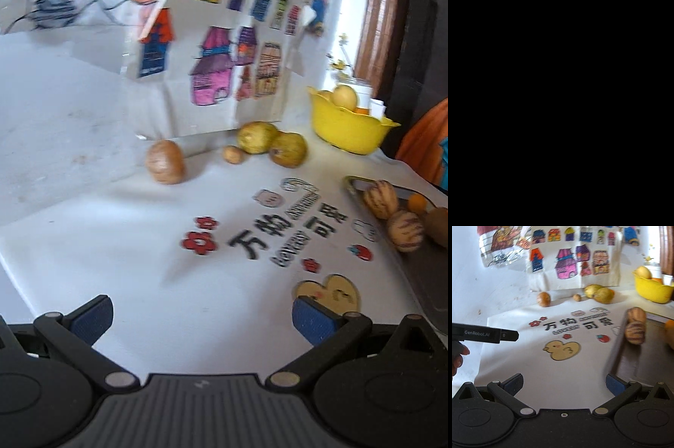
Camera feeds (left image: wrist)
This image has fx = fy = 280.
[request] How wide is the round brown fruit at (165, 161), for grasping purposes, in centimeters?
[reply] approximately 4.3 cm
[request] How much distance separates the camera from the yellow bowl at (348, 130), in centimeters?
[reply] approximately 47.7 cm
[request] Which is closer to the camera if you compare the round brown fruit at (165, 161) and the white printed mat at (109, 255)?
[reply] the white printed mat
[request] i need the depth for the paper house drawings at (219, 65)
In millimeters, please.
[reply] approximately 327 mm
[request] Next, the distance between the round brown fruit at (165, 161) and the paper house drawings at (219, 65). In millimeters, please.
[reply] approximately 160 mm
